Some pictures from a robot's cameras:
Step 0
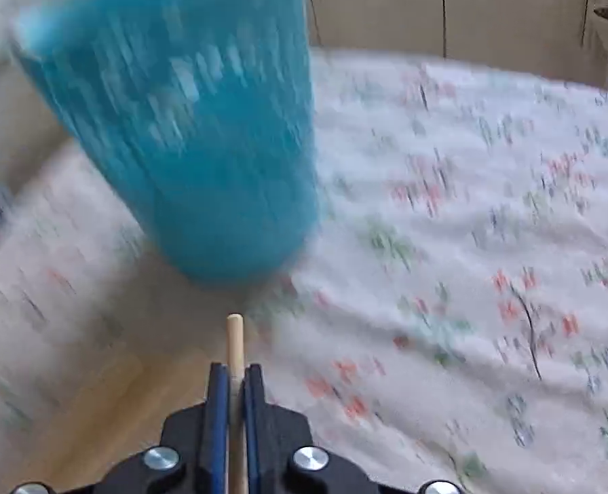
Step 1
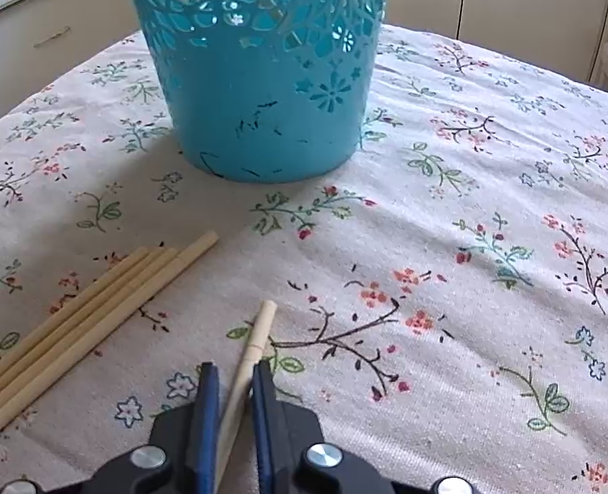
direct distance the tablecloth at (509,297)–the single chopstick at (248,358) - 10 centimeters
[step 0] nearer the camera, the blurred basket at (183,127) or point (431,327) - the blurred basket at (183,127)
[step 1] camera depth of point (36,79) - 103 centimeters
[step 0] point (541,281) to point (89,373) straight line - 25 centimeters
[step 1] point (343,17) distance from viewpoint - 14 centimeters
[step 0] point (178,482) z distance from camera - 7 centimeters
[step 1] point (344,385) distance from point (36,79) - 136 centimeters
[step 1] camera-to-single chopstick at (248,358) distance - 13 centimeters
